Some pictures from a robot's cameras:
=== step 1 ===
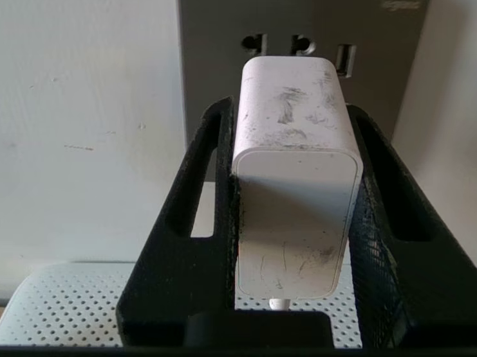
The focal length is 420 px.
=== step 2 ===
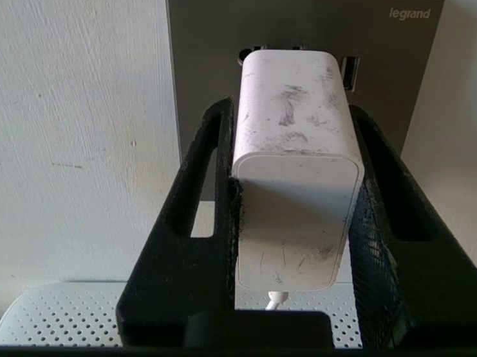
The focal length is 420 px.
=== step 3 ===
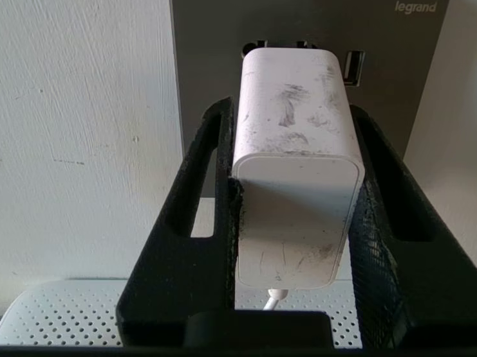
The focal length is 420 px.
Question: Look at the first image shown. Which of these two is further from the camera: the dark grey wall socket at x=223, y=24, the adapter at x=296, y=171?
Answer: dark grey wall socket

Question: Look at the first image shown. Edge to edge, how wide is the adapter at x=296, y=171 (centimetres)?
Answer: 2.8

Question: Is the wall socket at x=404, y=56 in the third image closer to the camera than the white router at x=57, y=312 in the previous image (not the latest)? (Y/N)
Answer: Y

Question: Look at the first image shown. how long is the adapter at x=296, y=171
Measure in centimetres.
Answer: 6.9

